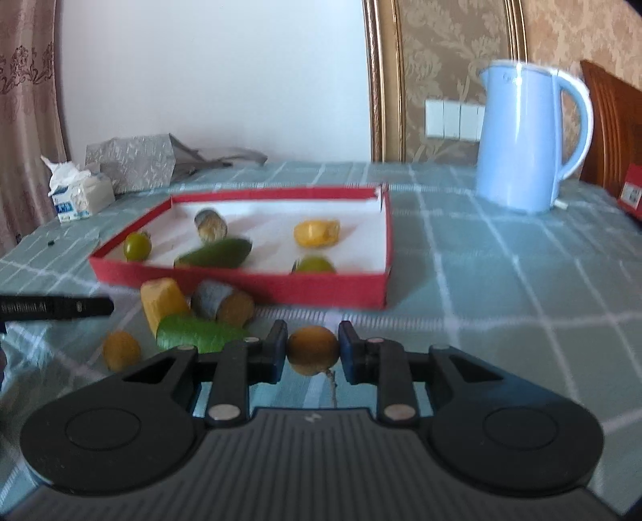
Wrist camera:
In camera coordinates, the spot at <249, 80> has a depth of 0.733 m.
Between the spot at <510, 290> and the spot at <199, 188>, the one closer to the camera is the spot at <510, 290>.
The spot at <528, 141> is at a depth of 0.337 m.
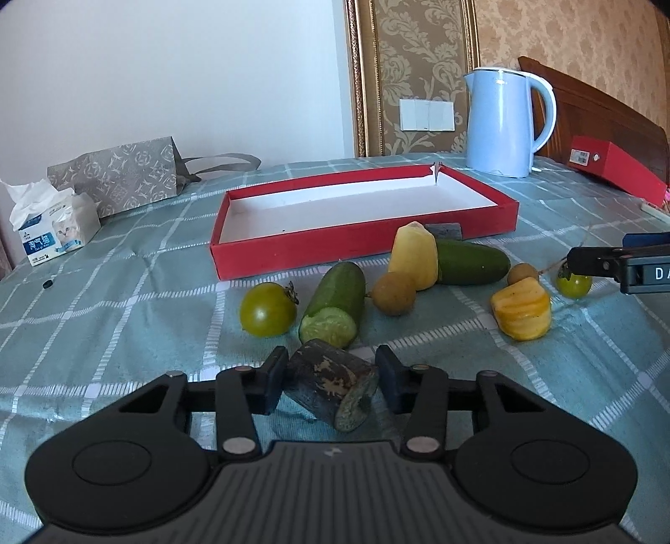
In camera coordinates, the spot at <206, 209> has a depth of 0.447 m.
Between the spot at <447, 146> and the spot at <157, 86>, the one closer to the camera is the spot at <157, 86>.
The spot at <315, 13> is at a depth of 0.629 m.
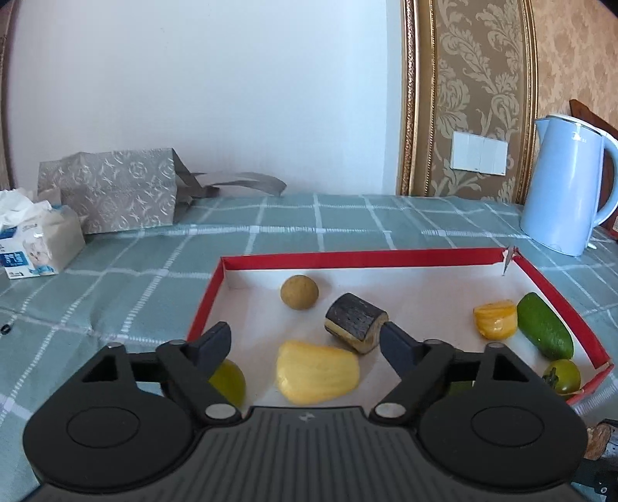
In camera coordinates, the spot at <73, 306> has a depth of 0.233 m.
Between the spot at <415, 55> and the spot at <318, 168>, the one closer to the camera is the spot at <415, 55>.
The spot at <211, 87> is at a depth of 0.572 m.
